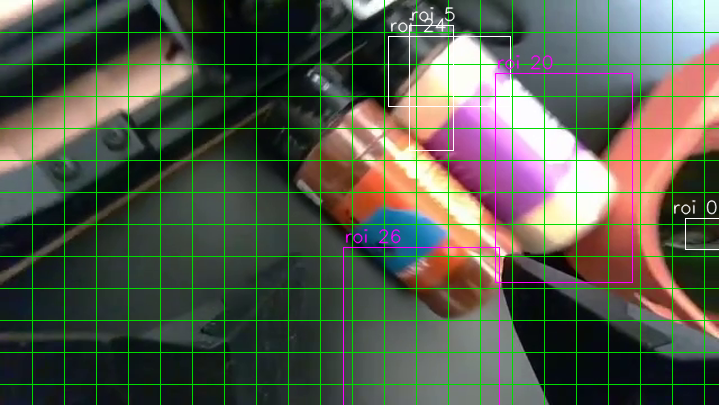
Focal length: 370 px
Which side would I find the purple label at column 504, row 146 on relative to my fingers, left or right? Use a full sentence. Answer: The purple label at column 504, row 146 is positioned to the gripper's right.
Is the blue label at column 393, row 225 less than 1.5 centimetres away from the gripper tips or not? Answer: no
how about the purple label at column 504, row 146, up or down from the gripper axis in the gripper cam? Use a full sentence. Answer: For pointing at the purple label at column 504, row 146, the required shift in the wrist image is up.
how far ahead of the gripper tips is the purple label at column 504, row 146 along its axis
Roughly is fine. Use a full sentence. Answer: To be level with the purple label at column 504, row 146, the gripper must still advance 5 centimetres.
